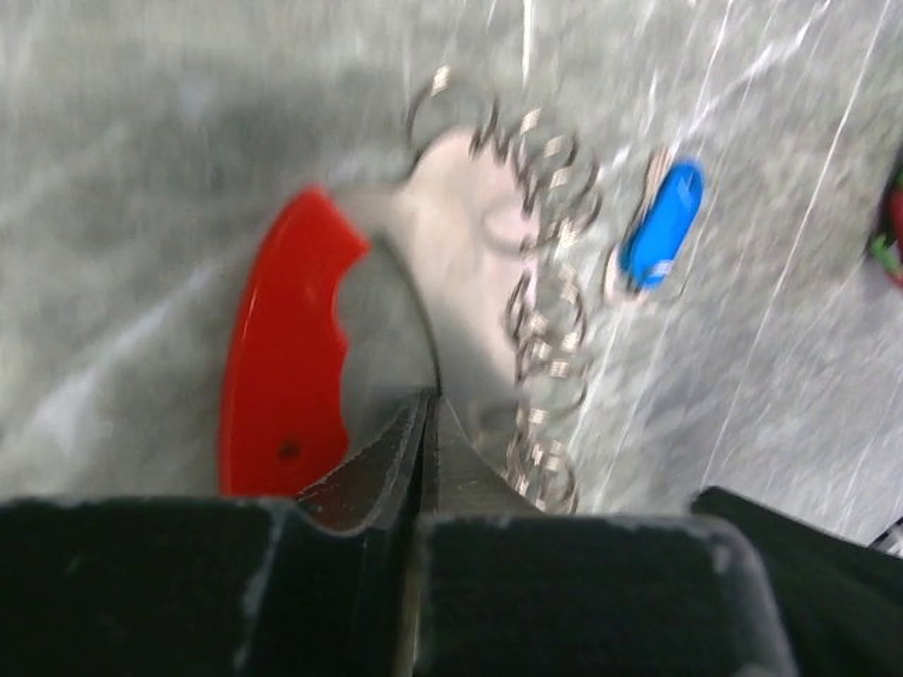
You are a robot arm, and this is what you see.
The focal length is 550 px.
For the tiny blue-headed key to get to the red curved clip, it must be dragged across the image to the left.
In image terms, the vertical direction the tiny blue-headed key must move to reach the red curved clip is down.
